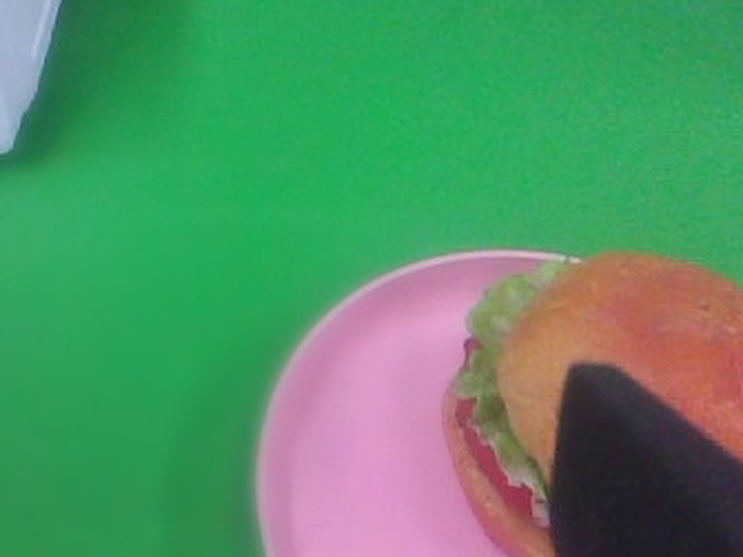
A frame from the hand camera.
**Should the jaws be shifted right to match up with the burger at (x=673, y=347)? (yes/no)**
yes

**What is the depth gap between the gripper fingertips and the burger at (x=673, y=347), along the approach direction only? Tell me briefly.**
Approximately 19.2 centimeters.

